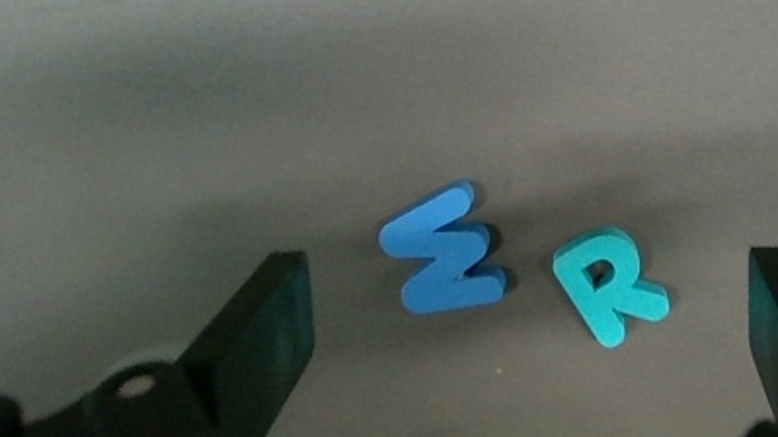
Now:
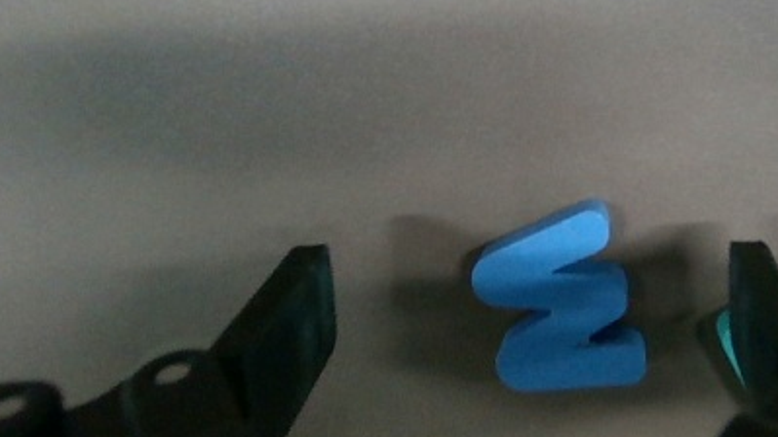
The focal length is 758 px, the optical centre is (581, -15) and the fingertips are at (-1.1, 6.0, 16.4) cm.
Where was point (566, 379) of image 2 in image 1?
[449, 303]
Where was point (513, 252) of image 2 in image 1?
[406, 219]
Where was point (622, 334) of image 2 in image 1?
[487, 270]
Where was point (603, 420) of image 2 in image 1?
[481, 331]
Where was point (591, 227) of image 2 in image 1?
[458, 199]
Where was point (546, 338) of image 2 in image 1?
[434, 276]
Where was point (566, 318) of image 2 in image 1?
[446, 262]
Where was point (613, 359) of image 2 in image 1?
[480, 287]
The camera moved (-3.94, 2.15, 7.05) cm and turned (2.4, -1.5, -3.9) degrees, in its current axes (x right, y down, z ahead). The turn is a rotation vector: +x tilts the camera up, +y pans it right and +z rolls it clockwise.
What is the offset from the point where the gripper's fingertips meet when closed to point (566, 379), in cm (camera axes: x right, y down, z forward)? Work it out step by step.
In image 1: (449, 303)
Lens distortion: small
With the camera's turn undone = (449, 303) rotated by (-2.4, 1.5, 3.9) degrees = (444, 330)
Shift in x = 444 − 566 = -122 px
Pixels from centre = 444 − 581 = -137 px
Depth = (focal length × move right − pixels from centre × move ahead) / shift = (758 × (-3.94) − (-137) × 7.05) / (-122) = (-2986.52 − (-965.85)) / (-122) = -2020.67 / (-122) = 16.6 cm
Right of the camera = (x − centre x) × depth / focal length = (566 − 581) × 16.6 / 758 = -0.3 cm
Down from the camera = (y − centre y) × depth / focal length = (379 − (-15)) × 16.6 / 758 = 8.6 cm
From the fingertips = (right, down, depth) − fingertips = (-0.3, 8.6, 16.6) − (-1.1, 6.0, 16.4) = (0.8, 2.6, 0.2) cm
Between the fingers? no
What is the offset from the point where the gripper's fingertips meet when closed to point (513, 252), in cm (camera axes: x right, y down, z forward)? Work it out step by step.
In image 1: (406, 219)
Lens distortion: small
With the camera's turn undone = (406, 219) rotated by (-2.4, 1.5, 3.9) degrees = (408, 241)
Shift in x = 408 − 513 = -105 px
Pixels from centre = 408 − 581 = -173 px
Depth = (focal length × move right − pixels from centre × move ahead) / shift = (758 × (-3.94) − (-173) × 7.05) / (-105) = (-2986.52 − (-1219.65)) / (-105) = -1766.87 / (-105) = 16.8 cm
Right of the camera = (x − centre x) × depth / focal length = (513 − 581) × 16.8 / 758 = -1.5 cm
Down from the camera = (y − centre y) × depth / focal length = (252 − (-15)) × 16.8 / 758 = 5.9 cm
From the fingertips = (right, down, depth) − fingertips = (-1.5, 5.9, 16.8) − (-1.1, 6.0, 16.4) = (-0.4, -0.1, 0.4) cm
Between the fingers? maybe
